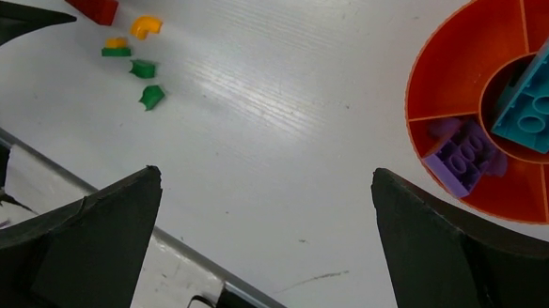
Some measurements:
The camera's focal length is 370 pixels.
Query: Drag the purple lego at [463, 160] horizontally toward the nearest side edge of the frame. Which of its sides is at the back, right or left?
A: right
B: left
Result: B
Query: With columns numbered from the right edge, is the column shift that would bring the purple lego at [463, 160] to the centre negative or positive?
A: positive
B: negative
Result: A
